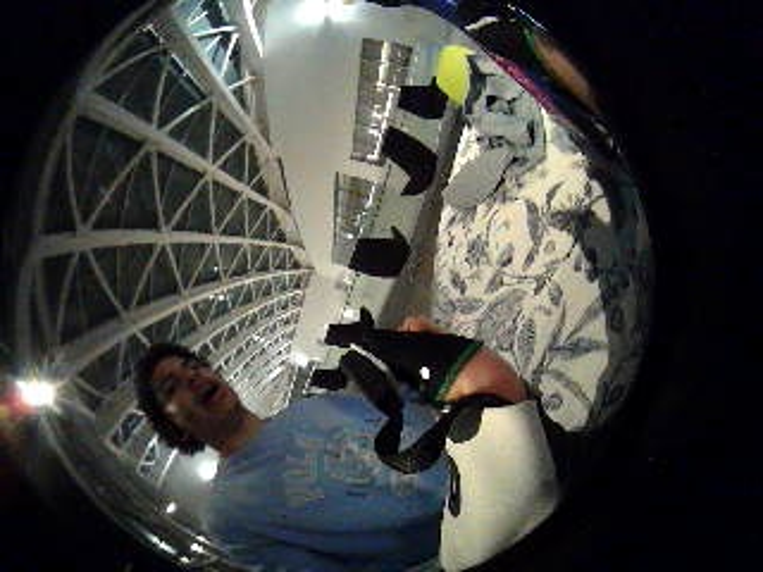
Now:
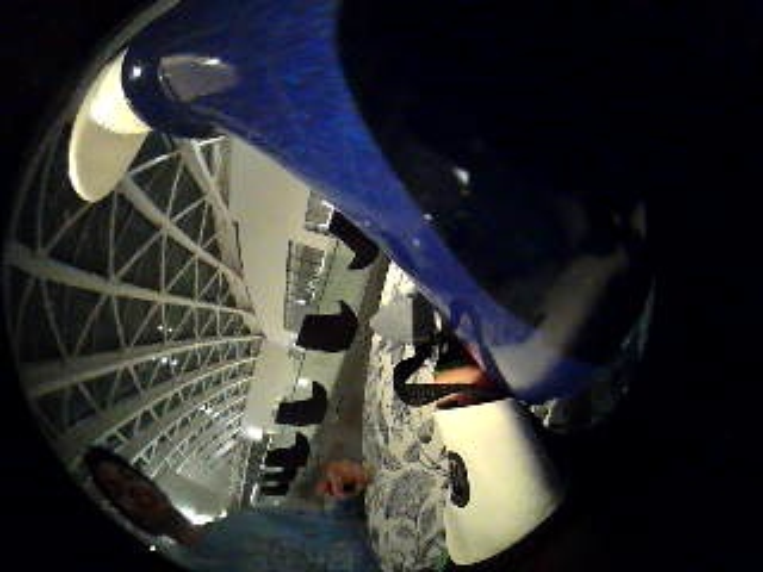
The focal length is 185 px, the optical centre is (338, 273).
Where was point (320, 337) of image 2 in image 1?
[375, 259]
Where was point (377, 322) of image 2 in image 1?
[451, 192]
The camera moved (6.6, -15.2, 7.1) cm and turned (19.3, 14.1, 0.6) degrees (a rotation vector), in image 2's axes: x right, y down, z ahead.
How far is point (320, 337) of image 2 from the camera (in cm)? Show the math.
In image 1: (375, 259)
Lens distortion: small
Without the rotation = (375, 259) rotated by (-19.3, -14.1, -0.6) degrees = (329, 322)
Disparity in y = 322 - 337 = -15 px
Pixels from centre = 322 - 273 = 49 px
Depth = (focal length · move down - pixels from centre · move ahead) / disparity = (185 · (-15.2) - 49 · 7.1) / (-15) = (-2812 - 347.9) / (-15) = -3159.9 / (-15) = 210.7 cm
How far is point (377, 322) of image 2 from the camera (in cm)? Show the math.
In image 1: (451, 192)
Lens distortion: too large to triangulate
Depth by eye ≈ 36.8 cm
